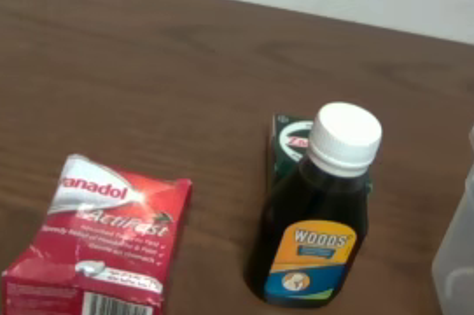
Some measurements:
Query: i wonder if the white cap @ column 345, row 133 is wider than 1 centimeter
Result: yes
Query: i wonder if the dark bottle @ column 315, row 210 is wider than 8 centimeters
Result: no
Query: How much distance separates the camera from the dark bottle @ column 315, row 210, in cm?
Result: 25.8 centimeters
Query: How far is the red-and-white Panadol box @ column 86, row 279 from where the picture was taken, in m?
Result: 0.246 meters
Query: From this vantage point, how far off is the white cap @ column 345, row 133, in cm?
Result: 24.5 centimeters
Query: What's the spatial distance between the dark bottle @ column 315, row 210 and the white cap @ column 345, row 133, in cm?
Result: 4.0 centimeters
